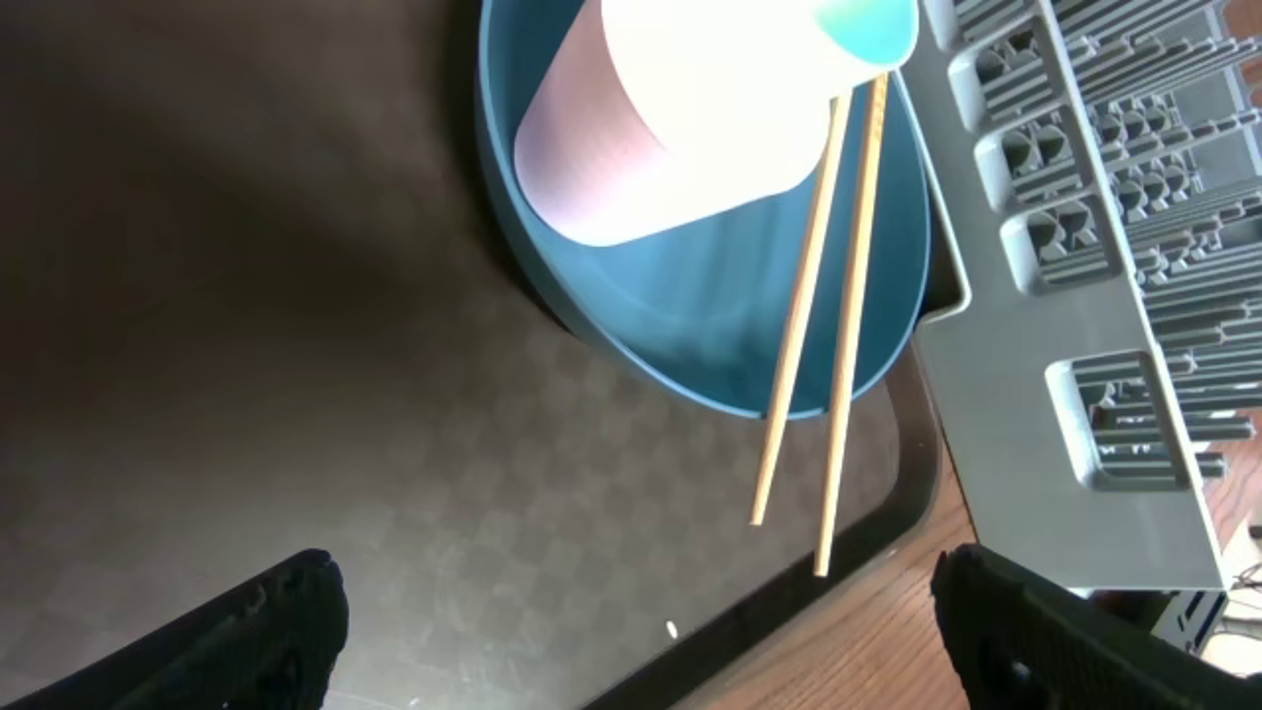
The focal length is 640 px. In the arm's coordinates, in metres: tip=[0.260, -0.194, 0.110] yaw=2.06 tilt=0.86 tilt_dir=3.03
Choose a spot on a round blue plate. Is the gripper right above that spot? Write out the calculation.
Round blue plate: pixel (673, 298)
Where the gripper would land: (418, 539)
Offset right in the picture: about 0.090 m
Offset up in the picture: about 0.089 m
Picture right, in the arm's axes = (cos(yaw), sin(yaw)) = (cos(2.06), sin(2.06)) = (-0.470, 0.883)
Picture up, in the arm's axes = (-sin(yaw), cos(yaw)) = (-0.883, -0.470)
Move = offset right * picture right + offset up * picture up = 0.090 * (-0.470, 0.883) + 0.089 * (-0.883, -0.470) = (-0.121, 0.038) m
New position = tip + move = (0.260, -0.194) + (-0.121, 0.038) = (0.139, -0.156) m
Length of the move = sqrt((-0.121)^2 + 0.038^2) = 0.127 m
Lined up (within 0.02 m)? 0.127 >= 0.02, so no
